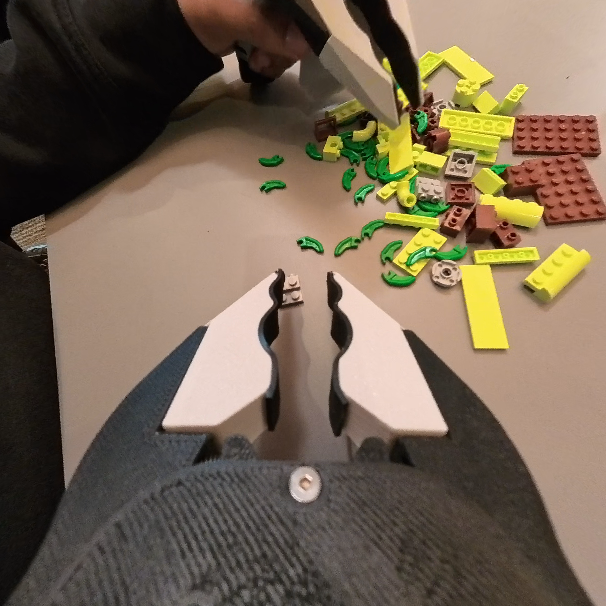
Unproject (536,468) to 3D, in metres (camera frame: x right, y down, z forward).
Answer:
(0.106, 0.074, 0.121)

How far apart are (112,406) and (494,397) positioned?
211mm

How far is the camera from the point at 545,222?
0.515ft

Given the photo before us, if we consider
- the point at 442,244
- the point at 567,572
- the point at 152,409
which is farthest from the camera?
the point at 442,244

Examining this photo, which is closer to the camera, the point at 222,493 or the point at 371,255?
the point at 222,493

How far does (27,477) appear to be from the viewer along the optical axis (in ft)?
0.491

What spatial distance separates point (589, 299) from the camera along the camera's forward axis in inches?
5.52

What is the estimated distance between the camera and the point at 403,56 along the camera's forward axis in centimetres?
16.4

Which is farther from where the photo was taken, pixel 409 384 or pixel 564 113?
pixel 564 113

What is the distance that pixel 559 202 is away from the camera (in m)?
0.158

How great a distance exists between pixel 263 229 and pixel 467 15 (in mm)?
268

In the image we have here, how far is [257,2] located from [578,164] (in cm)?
22.0

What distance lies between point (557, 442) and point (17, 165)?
0.378m

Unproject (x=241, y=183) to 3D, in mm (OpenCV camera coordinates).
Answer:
(-47, -93, 207)

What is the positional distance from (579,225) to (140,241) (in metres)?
0.288

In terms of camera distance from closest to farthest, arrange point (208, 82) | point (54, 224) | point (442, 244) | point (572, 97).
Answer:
point (442, 244) → point (572, 97) → point (54, 224) → point (208, 82)

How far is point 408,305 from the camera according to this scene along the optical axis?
15.5 centimetres

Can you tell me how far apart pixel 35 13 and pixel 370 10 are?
0.725 feet

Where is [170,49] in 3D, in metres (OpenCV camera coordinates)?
(-0.097, -0.188, 0.197)

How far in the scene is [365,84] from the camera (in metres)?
0.157

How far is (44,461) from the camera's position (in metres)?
0.157

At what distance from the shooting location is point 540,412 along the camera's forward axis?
5.03 inches

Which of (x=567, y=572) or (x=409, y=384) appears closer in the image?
(x=567, y=572)
